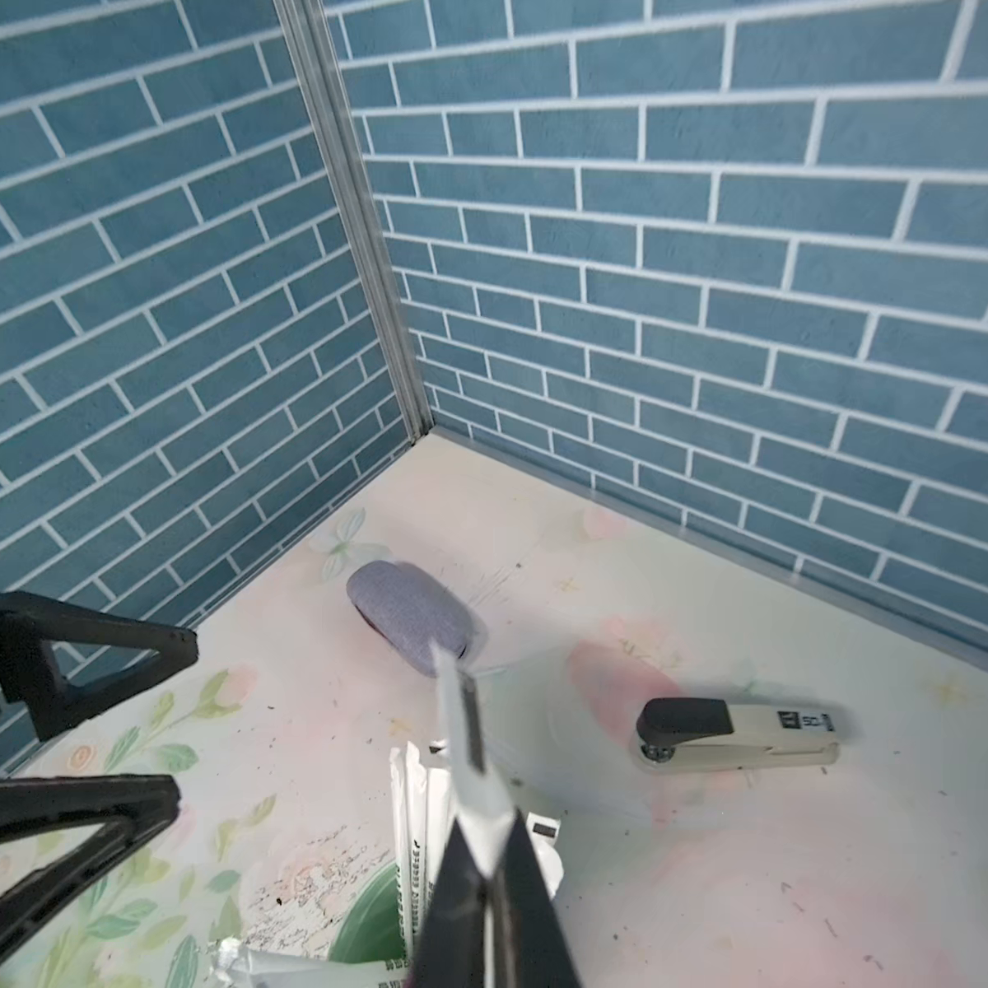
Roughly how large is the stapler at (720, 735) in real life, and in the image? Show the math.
Physical size ≈ 15.1 cm
Endpoints: (636, 735), (836, 735)
Size in the image = 836 − 636 = 200 px
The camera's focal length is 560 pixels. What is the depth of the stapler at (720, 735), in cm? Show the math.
Distance from the camera = focal length × physical size ÷ size in the image = 560 × 15.1 ÷ 200 = 42.3 cm
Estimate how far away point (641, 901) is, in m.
0.398
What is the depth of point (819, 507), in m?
0.521
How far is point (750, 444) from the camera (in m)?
0.538
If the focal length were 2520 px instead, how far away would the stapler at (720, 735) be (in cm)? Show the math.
Distance from the camera = focal length × physical size ÷ size in the image = 2520 × 15.1 ÷ 200 = 190.3 cm
